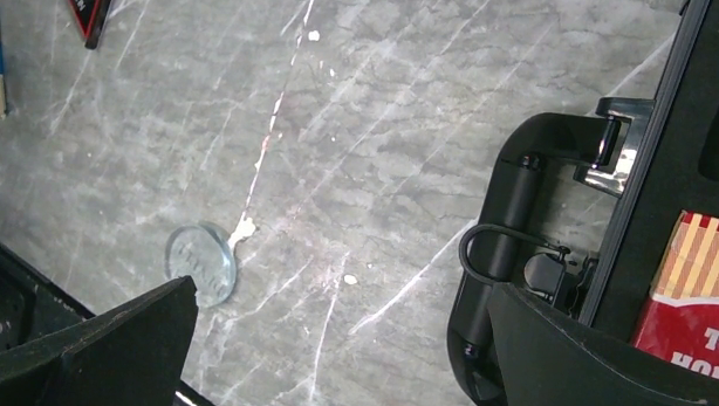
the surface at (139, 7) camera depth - 355 millimetres
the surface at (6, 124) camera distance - 430 millimetres
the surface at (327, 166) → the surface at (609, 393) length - 236 millimetres
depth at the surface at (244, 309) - 333 millimetres
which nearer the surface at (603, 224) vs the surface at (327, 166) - the surface at (603, 224)
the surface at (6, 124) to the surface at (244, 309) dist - 279 millimetres
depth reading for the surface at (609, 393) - 76 millimetres
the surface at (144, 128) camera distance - 360 millimetres
